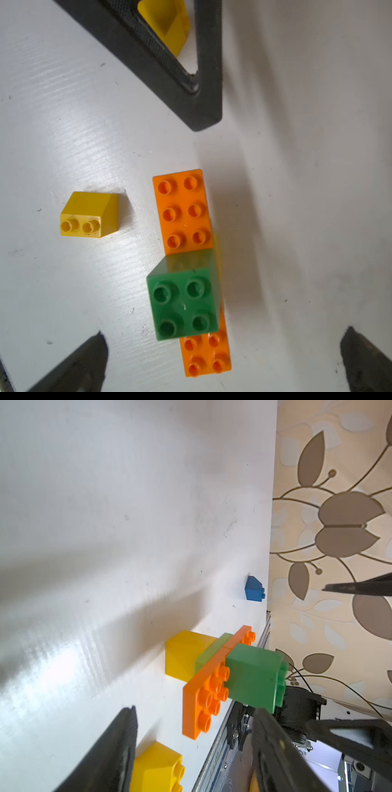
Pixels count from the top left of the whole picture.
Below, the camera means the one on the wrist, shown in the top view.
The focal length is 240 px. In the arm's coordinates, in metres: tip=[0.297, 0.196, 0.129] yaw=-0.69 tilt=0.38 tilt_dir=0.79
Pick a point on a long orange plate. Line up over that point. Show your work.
Long orange plate: at (182, 210)
Spot straight below the gripper: (218, 317)
Error right in the picture ≈ -0.022 m
Error up in the picture ≈ 0.048 m
Picture right, in the arm's axes = (cos(yaw), sin(yaw)) = (cos(-0.69), sin(-0.69)) = (0.771, -0.637)
Picture up, in the arm's axes = (-sin(yaw), cos(yaw)) = (0.637, 0.771)
Move = error right × picture right + error up × picture up = -0.022 × (0.771, -0.637) + 0.048 × (0.637, 0.771) = (0.014, 0.051) m
Target = tip + move = (0.297, 0.196) + (0.014, 0.051) = (0.311, 0.247) m
Length of the move = √(0.014² + 0.051²) = 0.053 m
Already lined up (within 0.02 m)? 0.053 ≥ 0.02, so no
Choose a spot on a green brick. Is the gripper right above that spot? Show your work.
Green brick: at (184, 299)
Spot straight below the gripper: (218, 317)
Error right in the picture ≈ -0.016 m
Error up in the picture ≈ 0.009 m
Picture right, in the arm's axes = (cos(yaw), sin(yaw)) = (cos(-0.69), sin(-0.69)) = (0.771, -0.637)
Picture up, in the arm's axes = (-sin(yaw), cos(yaw)) = (0.637, 0.771)
Move = error right × picture right + error up × picture up = -0.016 × (0.771, -0.637) + 0.009 × (0.637, 0.771) = (-0.007, 0.017) m
Target = tip + move = (0.297, 0.196) + (-0.007, 0.017) = (0.290, 0.213) m
Length of the move = √((-0.007)² + 0.017²) = 0.018 m
Lined up (within 0.02 m)? 0.018 < 0.02, so yes
